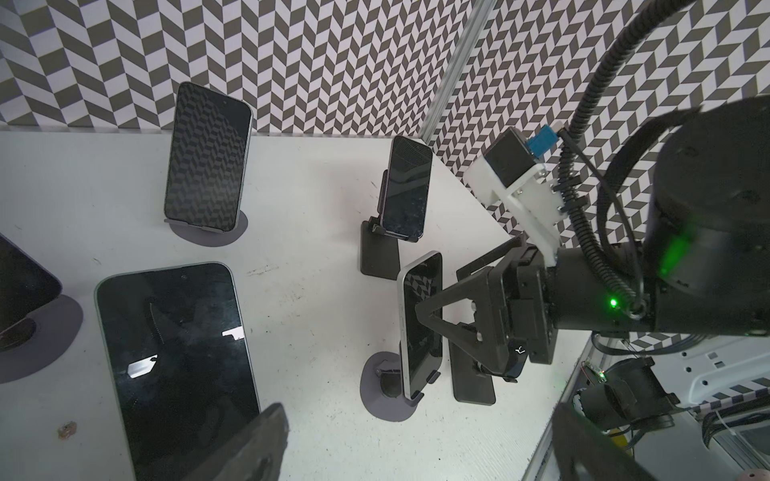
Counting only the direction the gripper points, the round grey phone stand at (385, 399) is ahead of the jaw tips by 17.0 cm.
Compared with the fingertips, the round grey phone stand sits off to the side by 2.8 cm left.
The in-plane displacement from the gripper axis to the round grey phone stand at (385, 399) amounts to 2.8 cm left and 22.4 cm down.
